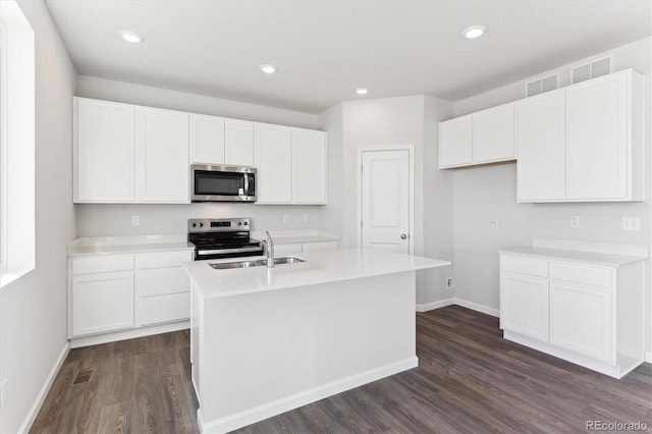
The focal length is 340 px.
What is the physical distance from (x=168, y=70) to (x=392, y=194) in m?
2.86

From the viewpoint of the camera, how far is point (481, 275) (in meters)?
4.23

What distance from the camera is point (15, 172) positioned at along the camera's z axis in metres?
2.02

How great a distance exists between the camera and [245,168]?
13.7 feet

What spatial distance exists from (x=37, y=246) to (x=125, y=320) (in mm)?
1435

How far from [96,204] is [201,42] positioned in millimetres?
2085

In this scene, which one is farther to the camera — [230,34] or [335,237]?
[335,237]

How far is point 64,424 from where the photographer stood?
204cm

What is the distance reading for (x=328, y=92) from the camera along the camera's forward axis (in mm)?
4113

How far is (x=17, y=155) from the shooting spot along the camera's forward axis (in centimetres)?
204

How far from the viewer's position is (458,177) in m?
4.50

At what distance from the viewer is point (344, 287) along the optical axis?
97.2 inches

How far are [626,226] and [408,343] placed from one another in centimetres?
213

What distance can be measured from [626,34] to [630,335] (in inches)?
95.2

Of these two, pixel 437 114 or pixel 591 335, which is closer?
pixel 591 335

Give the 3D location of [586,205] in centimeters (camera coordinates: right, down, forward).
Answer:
(243, -11, 320)

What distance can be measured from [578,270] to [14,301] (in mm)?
3812

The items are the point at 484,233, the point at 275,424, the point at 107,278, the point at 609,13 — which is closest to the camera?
the point at 275,424

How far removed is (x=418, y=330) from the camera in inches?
142

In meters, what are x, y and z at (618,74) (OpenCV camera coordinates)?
(2.34, -1.13, 2.73)

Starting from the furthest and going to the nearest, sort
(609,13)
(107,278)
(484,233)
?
(484,233) → (107,278) → (609,13)

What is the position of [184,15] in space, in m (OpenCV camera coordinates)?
(-1.03, -1.47, 2.49)
